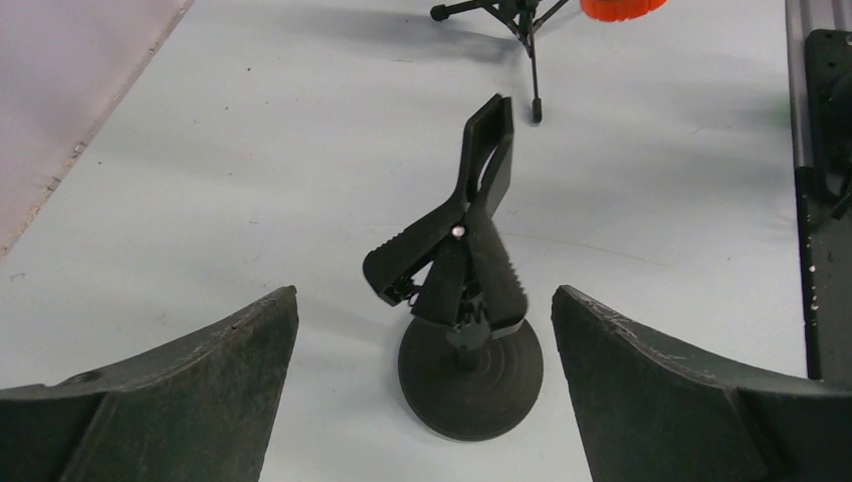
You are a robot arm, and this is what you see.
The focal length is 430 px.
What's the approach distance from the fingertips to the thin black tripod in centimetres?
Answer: 36.8 cm
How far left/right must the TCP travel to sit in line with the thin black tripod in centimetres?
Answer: 10.6 cm right
